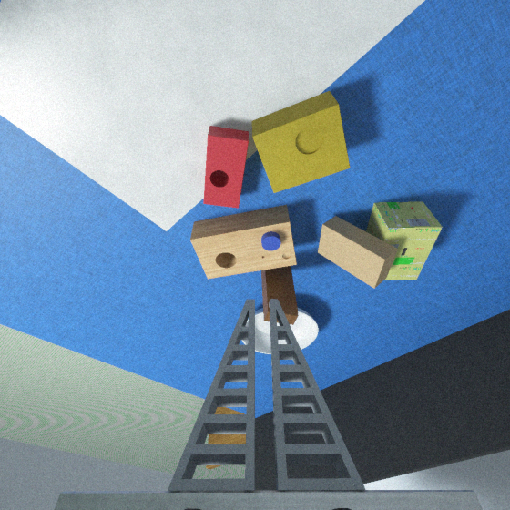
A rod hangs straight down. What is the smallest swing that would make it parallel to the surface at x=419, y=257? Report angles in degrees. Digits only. 90
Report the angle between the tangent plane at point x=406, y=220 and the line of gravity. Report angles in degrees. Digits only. 0
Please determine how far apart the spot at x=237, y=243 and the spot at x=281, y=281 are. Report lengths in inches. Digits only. 3.8
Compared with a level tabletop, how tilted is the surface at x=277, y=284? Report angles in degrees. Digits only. 90
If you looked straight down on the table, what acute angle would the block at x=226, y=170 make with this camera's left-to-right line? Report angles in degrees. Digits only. 81
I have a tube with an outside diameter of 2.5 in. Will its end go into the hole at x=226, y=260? Nope.
